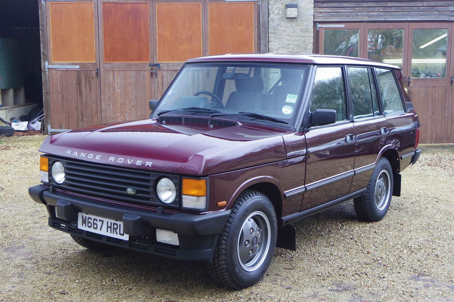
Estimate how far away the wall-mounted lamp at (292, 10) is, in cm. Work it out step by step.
Edges: (291, 3), (291, 18)
Physical size ≈ 32.2 cm
Apparent size = 18 − 3 = 15 px
Focal length ≈ 490 px
Distance = focal length × physical size / apparent size = 490 × 32.2 / 15 = 1051.9 cm
